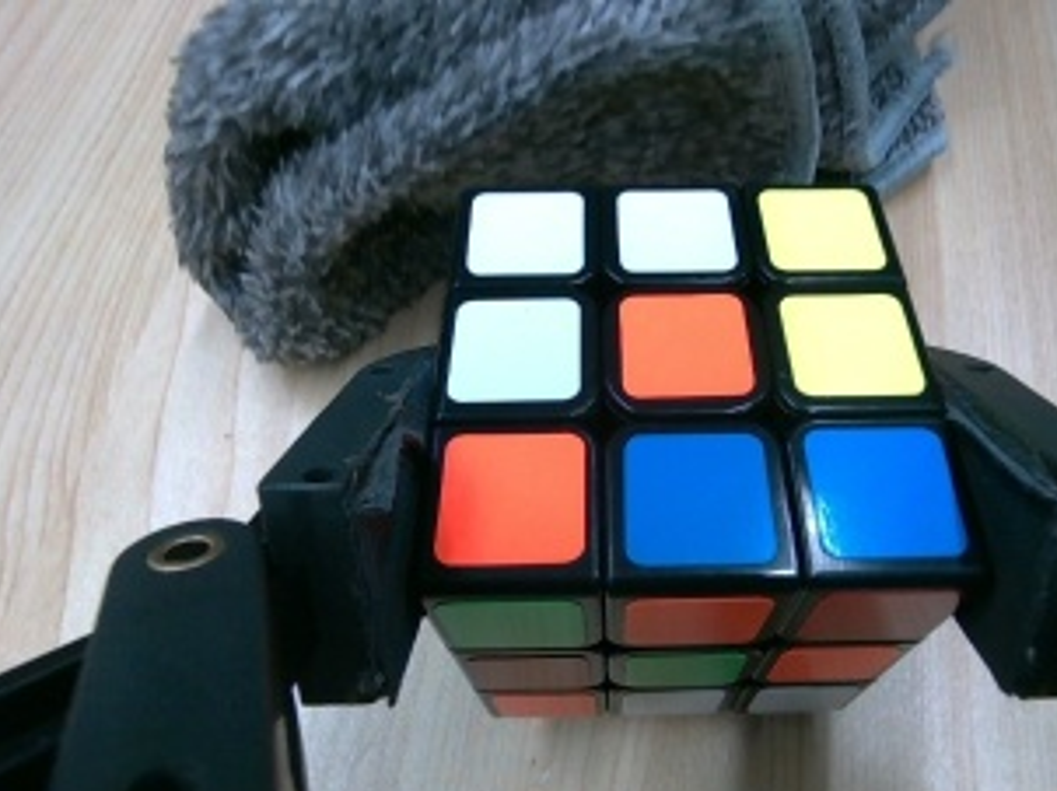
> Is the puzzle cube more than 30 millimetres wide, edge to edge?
yes
